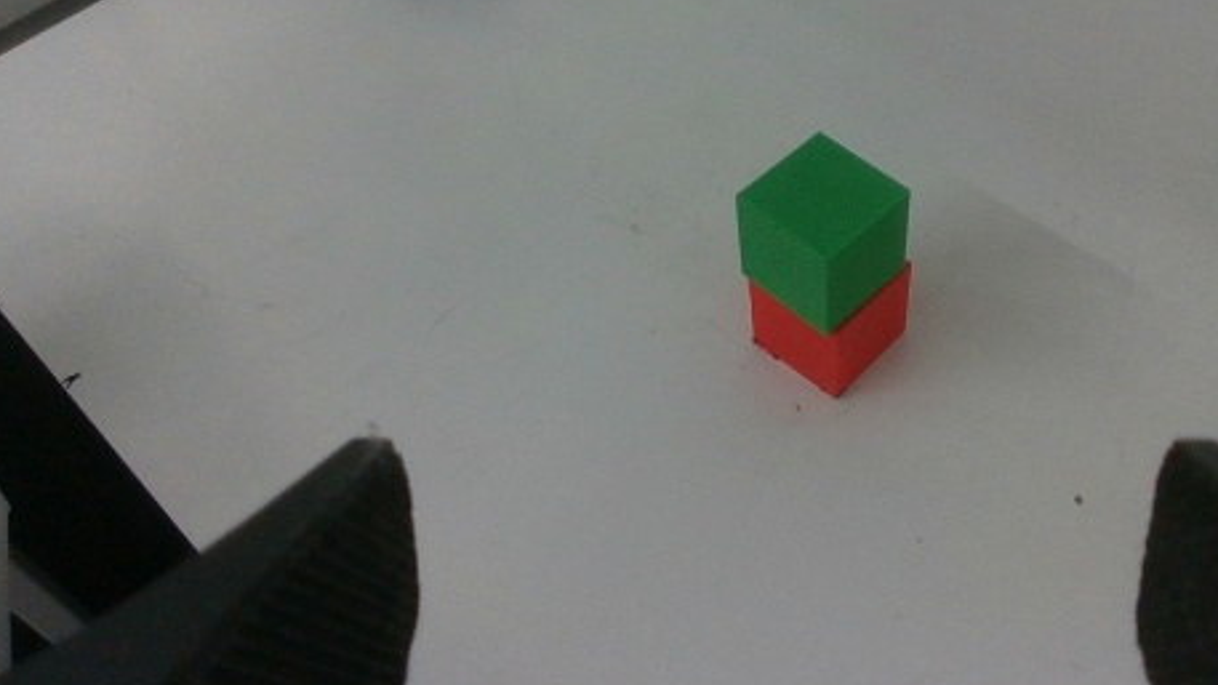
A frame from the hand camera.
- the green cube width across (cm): 6.9
